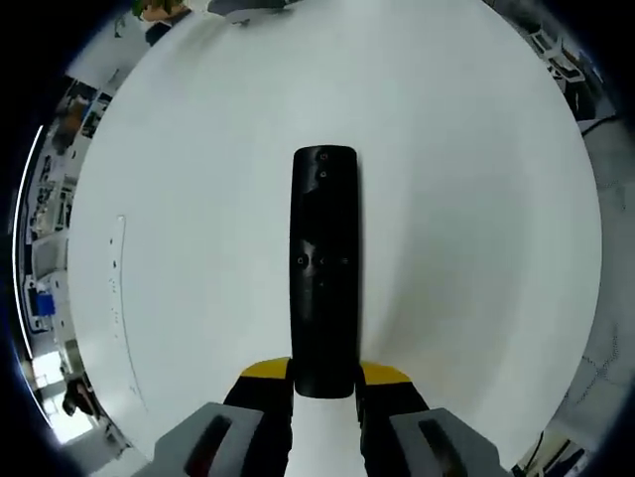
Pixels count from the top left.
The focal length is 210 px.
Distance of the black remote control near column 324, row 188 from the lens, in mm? 109 mm
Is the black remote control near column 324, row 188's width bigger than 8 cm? no
